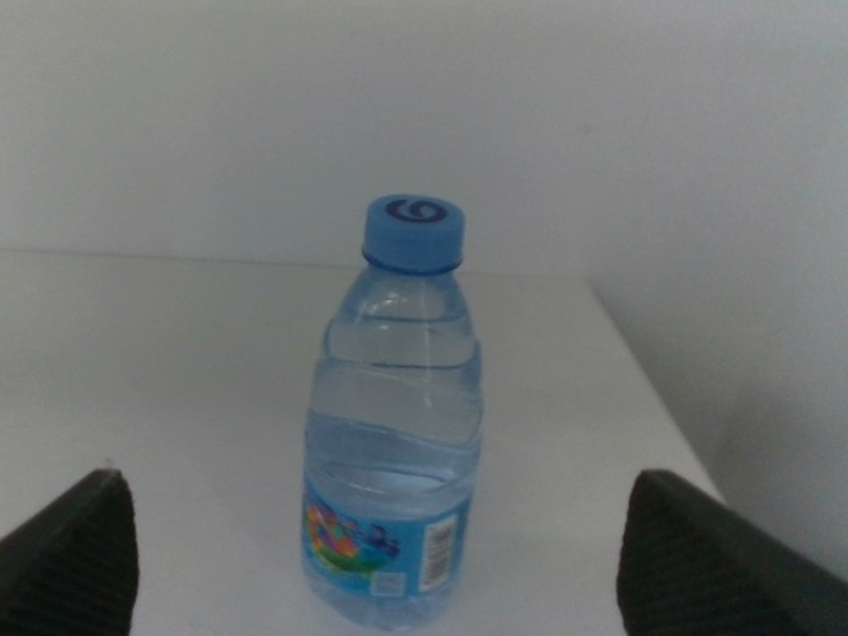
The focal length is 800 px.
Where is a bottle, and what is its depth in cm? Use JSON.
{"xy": [394, 416], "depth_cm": 26.9}
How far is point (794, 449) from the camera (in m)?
0.555
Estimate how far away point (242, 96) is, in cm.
52.2
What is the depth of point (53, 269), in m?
0.568
